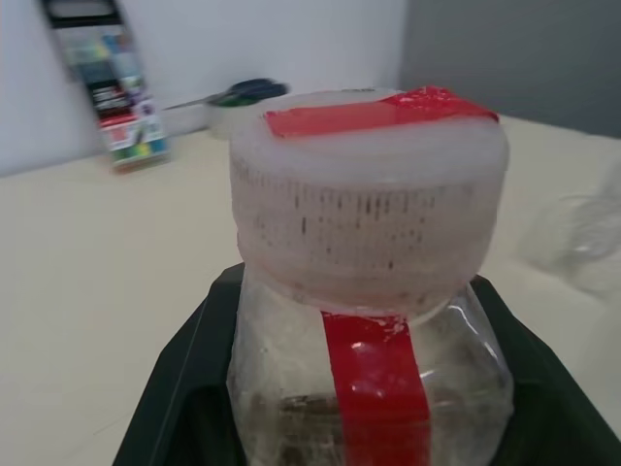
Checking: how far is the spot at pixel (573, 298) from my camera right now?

Approximately 26.2 centimetres.

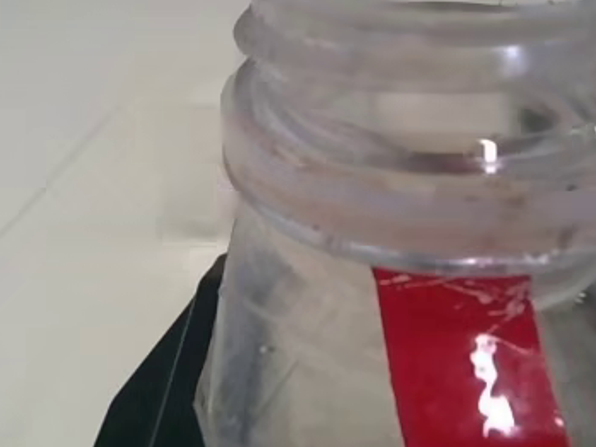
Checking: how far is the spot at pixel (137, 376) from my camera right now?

Approximately 7.2 centimetres.

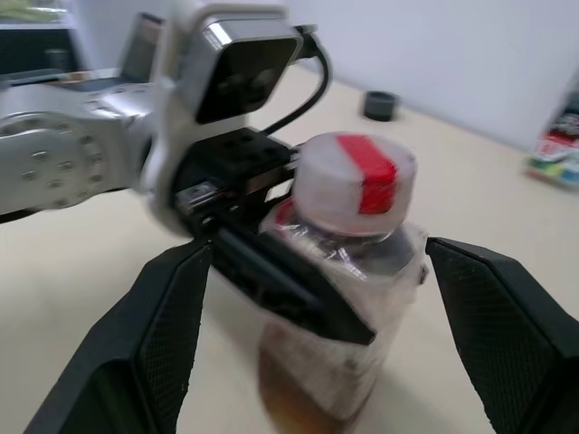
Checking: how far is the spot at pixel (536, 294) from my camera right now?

Approximately 6.9 centimetres.

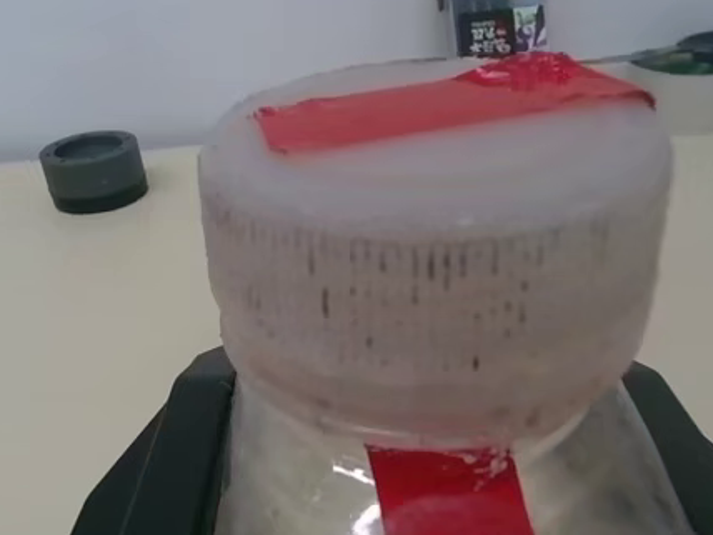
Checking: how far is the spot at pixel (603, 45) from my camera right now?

Approximately 56.9 centimetres.

